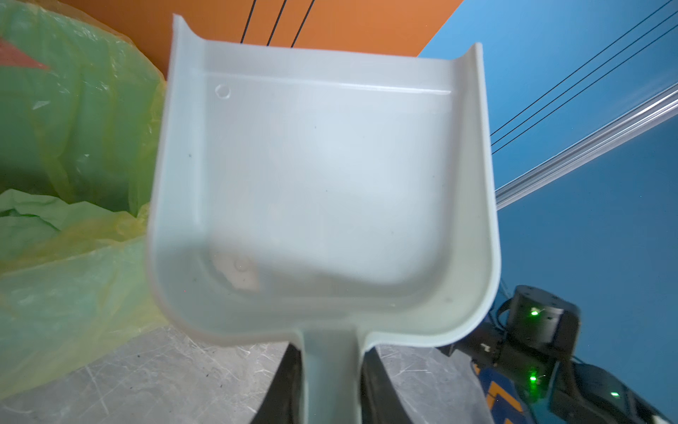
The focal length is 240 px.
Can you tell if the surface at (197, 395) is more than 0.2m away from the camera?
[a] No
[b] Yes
b
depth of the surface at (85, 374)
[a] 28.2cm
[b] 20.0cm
a
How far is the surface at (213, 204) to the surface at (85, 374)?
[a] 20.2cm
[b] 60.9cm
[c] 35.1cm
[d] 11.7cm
c
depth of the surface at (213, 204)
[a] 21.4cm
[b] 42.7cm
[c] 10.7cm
c
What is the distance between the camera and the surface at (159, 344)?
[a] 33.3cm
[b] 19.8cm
a
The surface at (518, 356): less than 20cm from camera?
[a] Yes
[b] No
b
